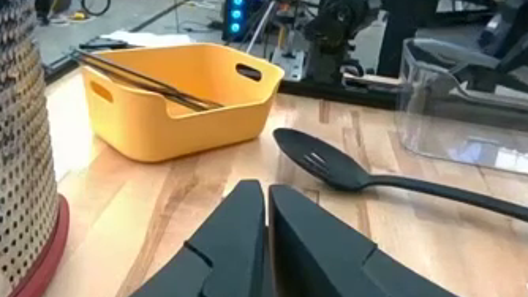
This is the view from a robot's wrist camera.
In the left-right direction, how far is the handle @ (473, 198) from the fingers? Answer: From here, 23.0 centimeters right.
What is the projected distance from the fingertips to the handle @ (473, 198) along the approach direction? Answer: 33.3 centimeters more.
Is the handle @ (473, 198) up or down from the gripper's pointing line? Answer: Move the gripper down.
